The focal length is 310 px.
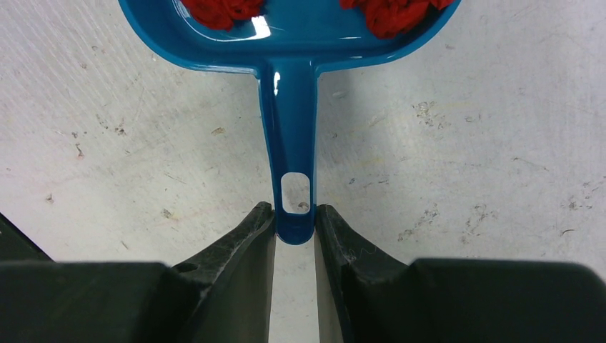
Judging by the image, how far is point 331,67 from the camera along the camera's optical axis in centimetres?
11.8

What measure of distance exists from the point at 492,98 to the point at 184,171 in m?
0.160

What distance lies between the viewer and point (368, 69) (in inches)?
5.51

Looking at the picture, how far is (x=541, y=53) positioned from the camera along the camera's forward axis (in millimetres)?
134

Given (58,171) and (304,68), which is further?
(58,171)

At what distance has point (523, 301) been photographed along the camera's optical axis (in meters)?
0.031

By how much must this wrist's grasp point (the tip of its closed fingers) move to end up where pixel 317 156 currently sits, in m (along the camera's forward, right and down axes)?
(0.014, 0.012, -0.026)

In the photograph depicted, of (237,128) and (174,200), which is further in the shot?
(174,200)

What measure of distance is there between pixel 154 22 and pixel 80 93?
0.071m

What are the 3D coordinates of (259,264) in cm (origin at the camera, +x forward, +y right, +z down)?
(9.3, -1.2, 2.8)

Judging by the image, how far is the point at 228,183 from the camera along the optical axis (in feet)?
0.568

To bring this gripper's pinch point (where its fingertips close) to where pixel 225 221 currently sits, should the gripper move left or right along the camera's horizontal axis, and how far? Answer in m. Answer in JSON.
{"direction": "left", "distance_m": 0.042}

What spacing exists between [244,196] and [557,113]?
6.43 inches

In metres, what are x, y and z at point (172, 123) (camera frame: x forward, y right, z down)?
(0.156, -0.065, -0.024)

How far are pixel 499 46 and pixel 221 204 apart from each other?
158 mm

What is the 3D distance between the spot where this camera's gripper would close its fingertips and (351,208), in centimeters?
4.4

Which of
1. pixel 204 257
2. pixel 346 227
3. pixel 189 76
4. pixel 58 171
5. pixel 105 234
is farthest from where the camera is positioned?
pixel 105 234

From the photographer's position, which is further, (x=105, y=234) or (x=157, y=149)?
(x=105, y=234)

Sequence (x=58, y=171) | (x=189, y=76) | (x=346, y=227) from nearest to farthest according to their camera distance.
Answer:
(x=346, y=227) < (x=189, y=76) < (x=58, y=171)

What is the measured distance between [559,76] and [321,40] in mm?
110

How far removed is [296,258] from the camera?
0.655 feet

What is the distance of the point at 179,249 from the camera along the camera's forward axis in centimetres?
19.9

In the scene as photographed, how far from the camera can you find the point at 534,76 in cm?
13.9

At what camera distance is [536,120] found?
0.149 meters

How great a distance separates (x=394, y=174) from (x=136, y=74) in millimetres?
138

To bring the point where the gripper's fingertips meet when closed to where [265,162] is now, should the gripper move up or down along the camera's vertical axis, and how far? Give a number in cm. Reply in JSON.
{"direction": "up", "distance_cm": 2.3}

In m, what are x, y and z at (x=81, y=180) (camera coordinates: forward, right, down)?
(0.176, -0.125, 0.005)
